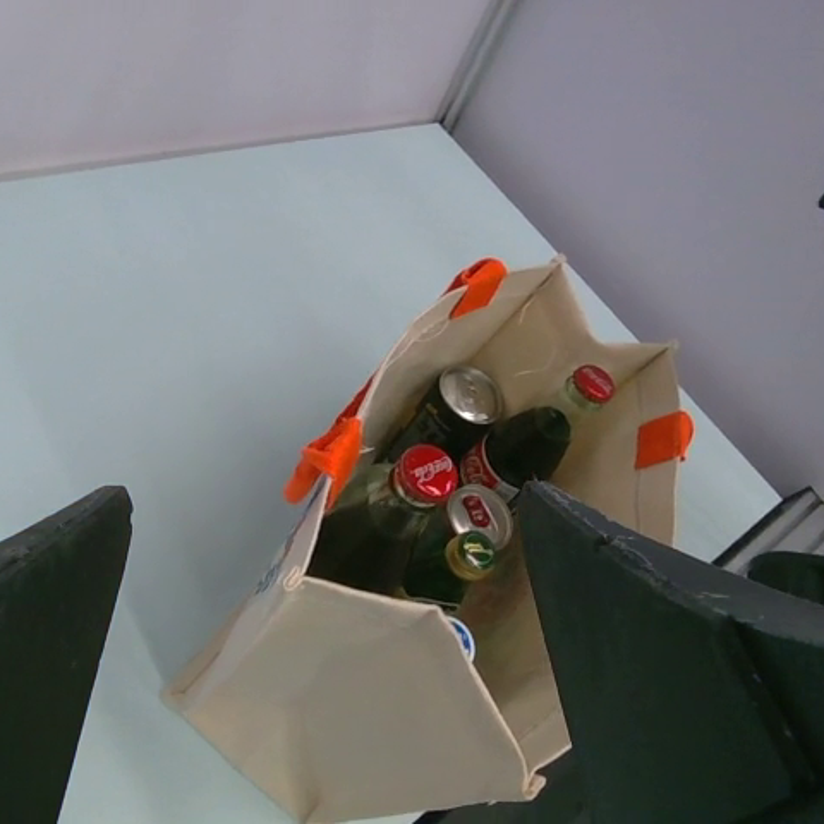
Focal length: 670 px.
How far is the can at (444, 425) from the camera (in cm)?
51.5
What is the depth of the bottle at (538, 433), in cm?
48.3
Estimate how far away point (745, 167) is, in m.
0.765
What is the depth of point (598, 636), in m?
0.106
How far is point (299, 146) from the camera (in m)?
0.873
